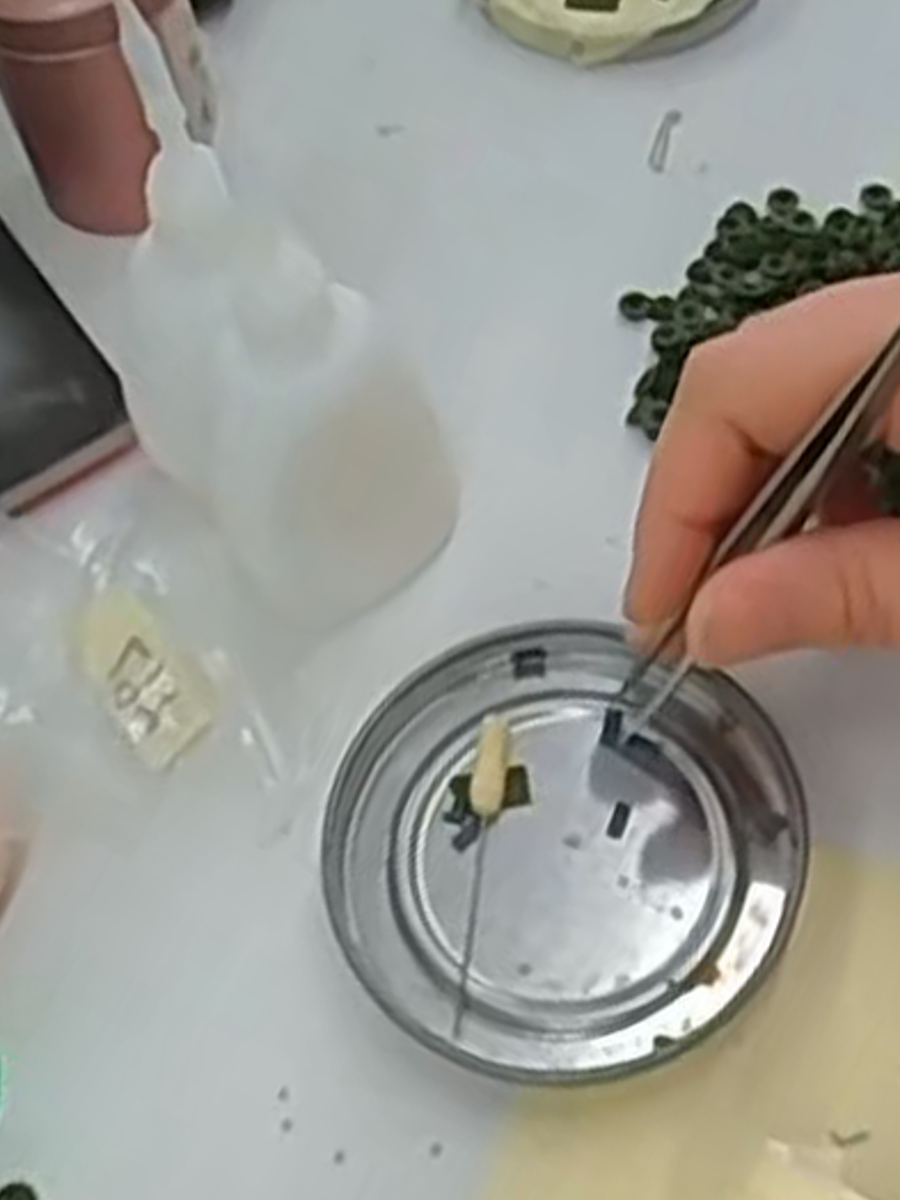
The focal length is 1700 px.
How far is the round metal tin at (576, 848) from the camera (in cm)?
28.9
